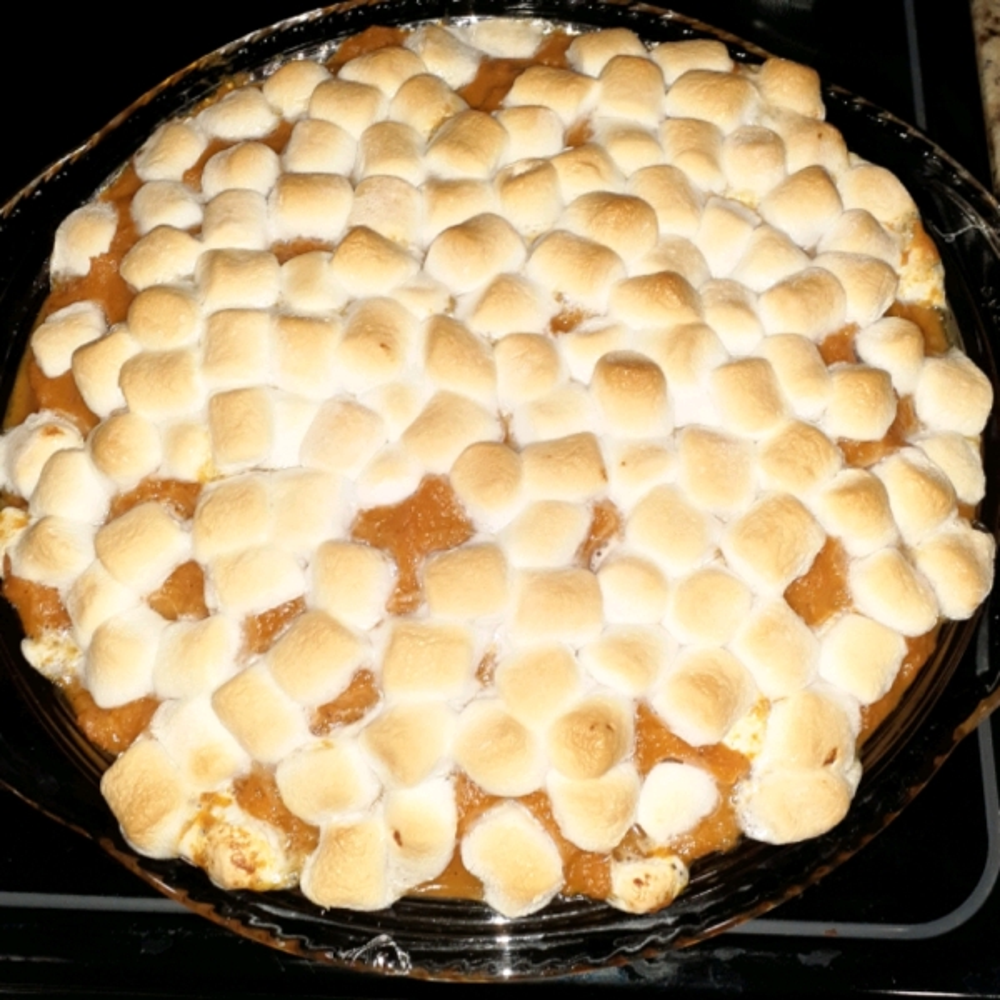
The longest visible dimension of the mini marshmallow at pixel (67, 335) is 1.7 cm.
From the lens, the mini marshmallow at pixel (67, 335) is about 34.3 cm away.
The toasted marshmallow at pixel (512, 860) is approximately 1.5 cm in width.
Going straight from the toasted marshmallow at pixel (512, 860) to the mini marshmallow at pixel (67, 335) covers 14.0 cm.
